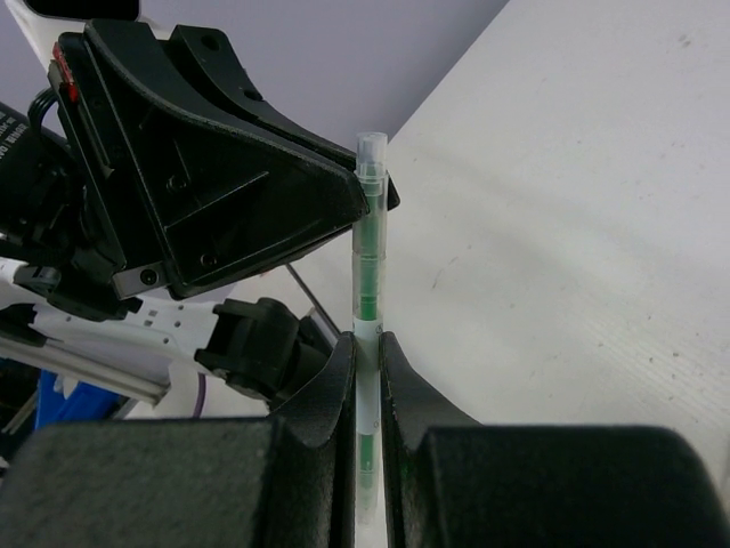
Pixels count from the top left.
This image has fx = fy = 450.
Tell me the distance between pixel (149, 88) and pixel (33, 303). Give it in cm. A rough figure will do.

40 cm

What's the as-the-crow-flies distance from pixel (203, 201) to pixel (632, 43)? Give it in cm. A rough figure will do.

52 cm

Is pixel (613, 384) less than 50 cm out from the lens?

yes

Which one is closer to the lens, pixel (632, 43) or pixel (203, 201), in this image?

pixel (203, 201)

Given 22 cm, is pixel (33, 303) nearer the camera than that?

no

